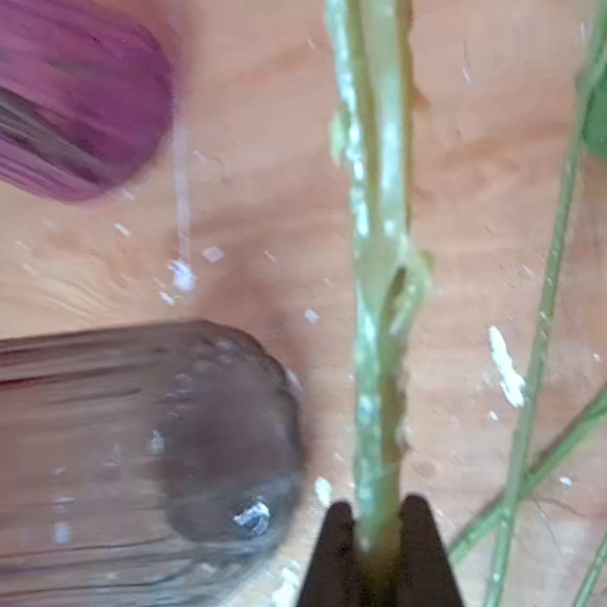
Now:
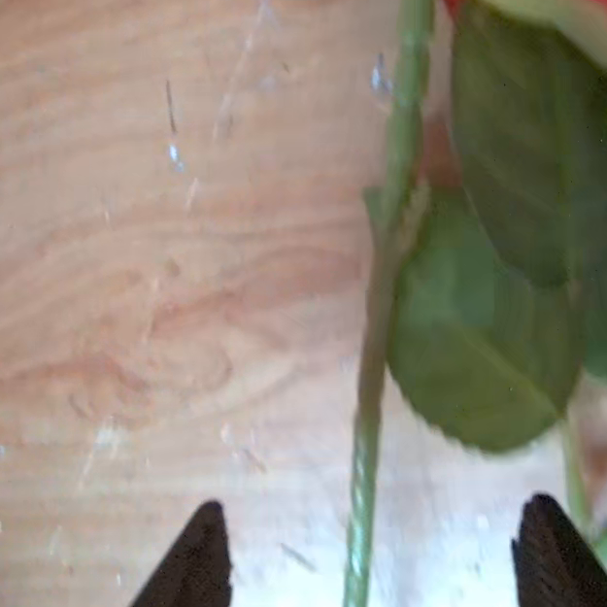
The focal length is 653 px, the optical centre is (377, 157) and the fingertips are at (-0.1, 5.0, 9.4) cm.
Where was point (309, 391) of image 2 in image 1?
[529, 193]
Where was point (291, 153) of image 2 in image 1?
[532, 69]
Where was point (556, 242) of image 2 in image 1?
out of view
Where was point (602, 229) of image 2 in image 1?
out of view
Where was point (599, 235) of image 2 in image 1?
out of view
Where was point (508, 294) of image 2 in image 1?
out of view
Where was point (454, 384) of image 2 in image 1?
out of view
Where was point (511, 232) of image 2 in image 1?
out of view
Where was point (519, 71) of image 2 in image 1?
out of view
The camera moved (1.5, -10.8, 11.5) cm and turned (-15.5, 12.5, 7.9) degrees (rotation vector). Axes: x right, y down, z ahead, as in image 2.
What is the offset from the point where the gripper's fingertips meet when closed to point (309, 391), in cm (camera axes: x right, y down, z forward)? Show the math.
Match in image 1: (529, 193)
Lens distortion: small
Without the rotation = (529, 193) rotated by (15.5, -12.5, -7.9) degrees = (377, 4)
Shift in y = 4 − 391 = -387 px
Pixels from centre = 4 − 157 = -153 px
Depth = (focal length × move down − pixels from centre × move ahead) / shift = (653 × (-10.8) − (-153) × 11.5) / (-387) = (-7052.4 − (-1759.5)) / (-387) = -5292.9 / (-387) = 13.7 cm
Right of the camera ≈ -1.4 cm
Down from the camera ≈ 4.6 cm
Offset = (right, down, depth) − fingertips = (-1.4, 4.6, 13.7) − (-0.1, 5.0, 9.4) = (-1.3, -0.4, 4.3) cm
Would the fingertips close on that exact spot? no
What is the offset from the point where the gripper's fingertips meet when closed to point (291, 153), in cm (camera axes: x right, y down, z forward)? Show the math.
Match in image 1: (532, 69)
Lens distortion: small
Without the rotation = (532, 69) rotated by (15.5, -12.5, -7.9) degrees = (366, -130)
Shift in y = -130 − 153 = -283 px
Pixels from centre = -130 − 157 = -287 px
Depth = (focal length × move down − pixels from centre × move ahead) / shift = (653 × (-10.8) − (-287) × 11.5) / (-283) = (-7052.4 − (-3300.5)) / (-283) = -3751.9 / (-283) = 13.3 cm
Right of the camera = (x − centre x) × depth / focal length = (291 − 377) × 13.3 / 653 = -1.8 cm
Down from the camera = (y − centre y) × depth / focal length = (153 − 157) × 13.3 / 653 = -0.1 cm
Offset = (right, down, depth) − fingertips = (-1.8, -0.1, 13.3) − (-0.1, 5.0, 9.4) = (-1.7, -5.1, 3.9) cm
Would the fingertips close on that exact spot? no
